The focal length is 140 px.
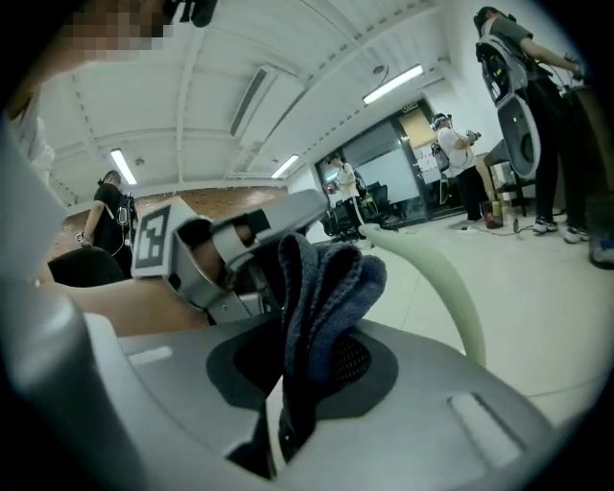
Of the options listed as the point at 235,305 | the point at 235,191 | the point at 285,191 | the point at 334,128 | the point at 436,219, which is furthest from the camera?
the point at 285,191

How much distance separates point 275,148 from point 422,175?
3.545 metres

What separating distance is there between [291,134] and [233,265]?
390.9 centimetres

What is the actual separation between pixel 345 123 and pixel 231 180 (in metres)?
3.552

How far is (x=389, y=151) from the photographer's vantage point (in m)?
2.796

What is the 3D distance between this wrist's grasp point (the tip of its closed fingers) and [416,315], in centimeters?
57.2

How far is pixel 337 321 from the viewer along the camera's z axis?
66mm

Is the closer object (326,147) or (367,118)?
(367,118)

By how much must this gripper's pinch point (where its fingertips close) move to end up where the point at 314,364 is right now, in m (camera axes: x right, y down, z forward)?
(0.011, 0.017, -0.039)

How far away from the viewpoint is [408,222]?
285.7 cm

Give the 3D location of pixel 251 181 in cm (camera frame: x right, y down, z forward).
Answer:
(-180.8, -191.3, 433.9)

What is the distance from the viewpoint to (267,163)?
3941 millimetres

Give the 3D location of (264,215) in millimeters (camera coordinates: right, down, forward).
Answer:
(-33, -20, 108)

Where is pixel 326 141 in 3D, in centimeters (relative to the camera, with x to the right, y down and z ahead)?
(52.1, -272.1, 350.1)

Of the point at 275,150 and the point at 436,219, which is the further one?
the point at 275,150

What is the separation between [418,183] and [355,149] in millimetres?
1847

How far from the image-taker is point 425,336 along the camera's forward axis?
32.3cm

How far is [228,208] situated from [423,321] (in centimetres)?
445.8

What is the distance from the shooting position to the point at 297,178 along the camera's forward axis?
471.6 cm

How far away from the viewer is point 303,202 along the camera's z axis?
119mm

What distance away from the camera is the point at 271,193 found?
478.6 cm

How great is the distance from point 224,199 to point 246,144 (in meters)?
1.796

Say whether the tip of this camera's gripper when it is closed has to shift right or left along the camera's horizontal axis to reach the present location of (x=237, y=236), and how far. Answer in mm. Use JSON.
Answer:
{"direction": "left", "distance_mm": 48}

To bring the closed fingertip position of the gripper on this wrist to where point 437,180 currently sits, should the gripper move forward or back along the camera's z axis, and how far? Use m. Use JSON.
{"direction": "forward", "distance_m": 2.113}

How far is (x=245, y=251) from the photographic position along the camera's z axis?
0.105 m

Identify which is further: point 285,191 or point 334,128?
point 285,191

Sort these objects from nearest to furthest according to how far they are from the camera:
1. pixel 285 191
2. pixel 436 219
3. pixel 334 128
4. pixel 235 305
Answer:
pixel 235 305, pixel 436 219, pixel 334 128, pixel 285 191
